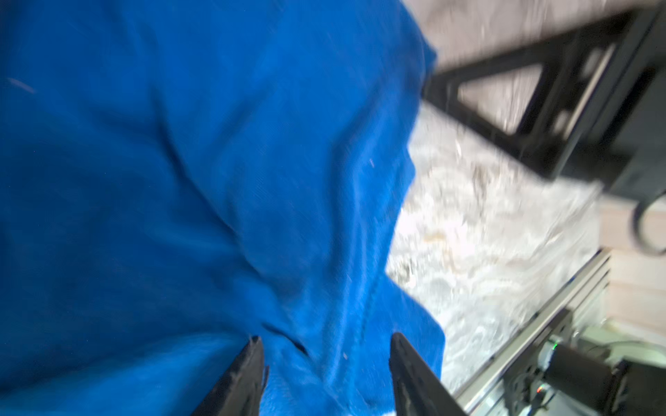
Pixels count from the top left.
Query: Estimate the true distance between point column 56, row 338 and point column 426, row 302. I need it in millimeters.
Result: 232 mm
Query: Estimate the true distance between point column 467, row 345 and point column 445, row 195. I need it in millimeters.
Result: 162 mm
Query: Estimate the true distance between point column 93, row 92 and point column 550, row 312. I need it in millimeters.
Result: 544 mm
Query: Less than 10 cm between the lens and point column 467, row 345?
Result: Nope
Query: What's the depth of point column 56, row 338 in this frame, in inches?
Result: 3.5 in
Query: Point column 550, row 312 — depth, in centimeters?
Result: 35.7 cm
